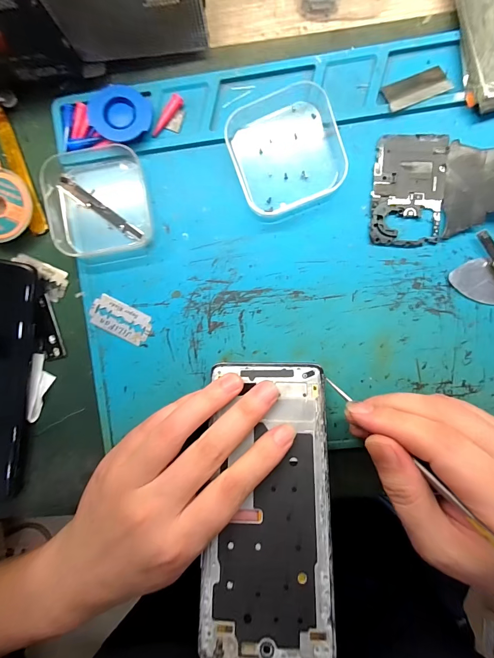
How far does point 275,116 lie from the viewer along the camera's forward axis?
0.641ft

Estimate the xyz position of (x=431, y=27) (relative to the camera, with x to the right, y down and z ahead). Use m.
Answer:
(0.112, -0.183, 0.192)

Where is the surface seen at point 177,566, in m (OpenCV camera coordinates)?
(-0.037, 0.127, 0.169)

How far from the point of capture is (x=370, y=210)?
200 mm

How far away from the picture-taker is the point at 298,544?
179 mm

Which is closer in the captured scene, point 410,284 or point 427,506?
point 427,506

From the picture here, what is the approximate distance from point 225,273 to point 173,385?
0.084 m

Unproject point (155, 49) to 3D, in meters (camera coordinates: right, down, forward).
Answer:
(-0.055, -0.169, 0.192)

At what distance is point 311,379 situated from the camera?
0.668 ft

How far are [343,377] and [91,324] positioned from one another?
17.4 cm

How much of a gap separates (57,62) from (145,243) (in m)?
0.111

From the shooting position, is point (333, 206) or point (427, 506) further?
point (333, 206)

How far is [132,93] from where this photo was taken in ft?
0.634

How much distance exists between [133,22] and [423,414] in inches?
10.32

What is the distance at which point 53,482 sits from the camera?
0.226 metres

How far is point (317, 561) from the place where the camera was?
0.580 feet

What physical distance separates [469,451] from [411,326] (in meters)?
0.083

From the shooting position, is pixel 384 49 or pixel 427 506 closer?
pixel 427 506

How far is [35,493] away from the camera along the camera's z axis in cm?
22.6

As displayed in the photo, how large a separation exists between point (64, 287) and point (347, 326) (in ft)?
0.636

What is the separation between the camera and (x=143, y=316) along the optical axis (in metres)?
0.214
